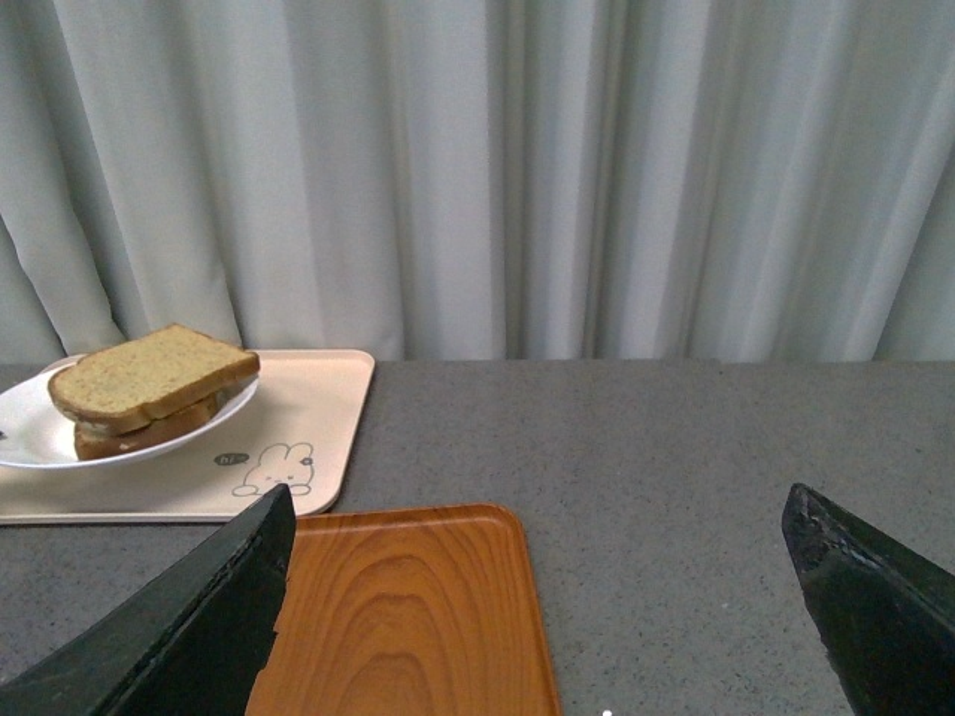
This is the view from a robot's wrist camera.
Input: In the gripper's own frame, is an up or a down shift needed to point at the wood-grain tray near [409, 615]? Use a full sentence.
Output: To aim directly at the wood-grain tray near [409, 615], the end effector must shift, in its own frame, down.
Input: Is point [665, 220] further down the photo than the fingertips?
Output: No.
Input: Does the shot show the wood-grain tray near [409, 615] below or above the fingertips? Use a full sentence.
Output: In the shot, the wood-grain tray near [409, 615] is below the fingertips.
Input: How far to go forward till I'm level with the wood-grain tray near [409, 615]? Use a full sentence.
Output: The forward distance from the fingertips along the tool axis to the wood-grain tray near [409, 615] is 7.4in.
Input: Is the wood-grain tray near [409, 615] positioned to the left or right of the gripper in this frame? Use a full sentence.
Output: To line up with the wood-grain tray near [409, 615], the gripper must shift left.
